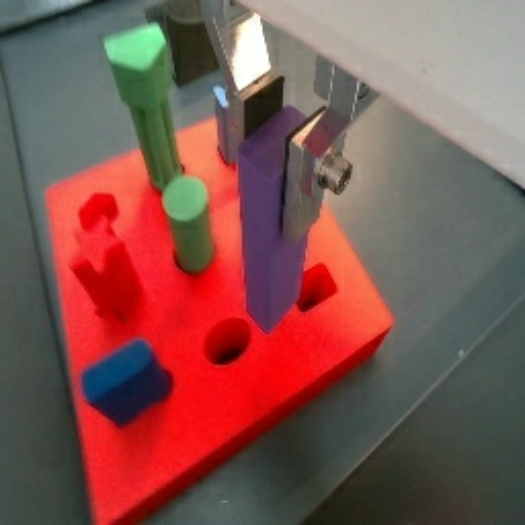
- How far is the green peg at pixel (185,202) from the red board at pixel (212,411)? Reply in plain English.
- The estimated distance from the red board at pixel (212,411) to the green peg at pixel (185,202) is 112mm.
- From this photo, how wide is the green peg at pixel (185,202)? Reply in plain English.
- The green peg at pixel (185,202) is roughly 26mm across.
